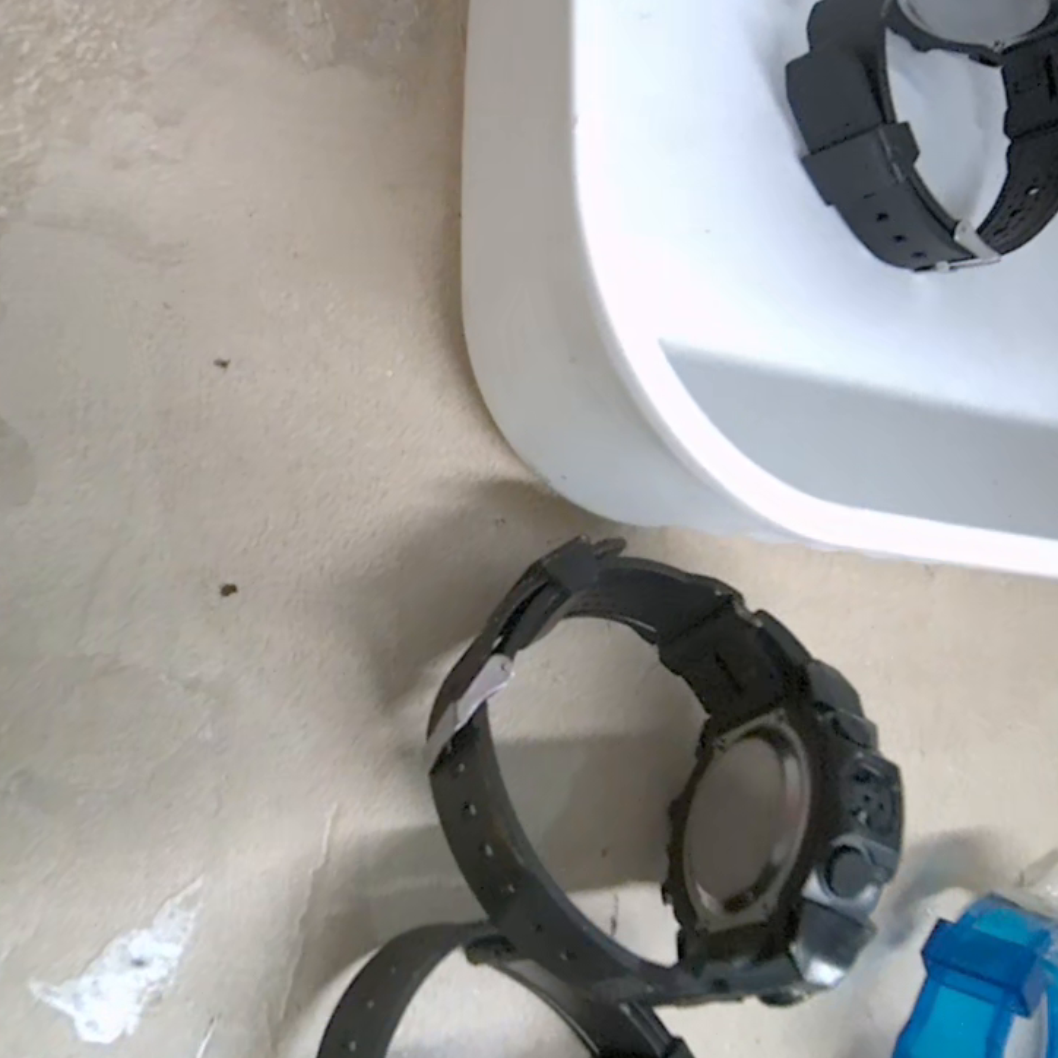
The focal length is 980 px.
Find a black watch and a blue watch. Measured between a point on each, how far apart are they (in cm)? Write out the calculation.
Black watch: at (794, 805), depth ~ 16.8 cm
Blue watch: at (998, 971), depth ~ 21.0 cm
Difference in the image plane ~ 7.3 cm
Depth difference = 21.0 - 16.8 = 4.2 cm
Straight-line distance = sqrt(difference in the image plane**2 + depth difference**2) = sqrt(7.3**2 + 4.2**2) = 8.4 cm
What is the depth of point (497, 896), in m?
0.162
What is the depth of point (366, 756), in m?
0.182
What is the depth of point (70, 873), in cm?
16.0
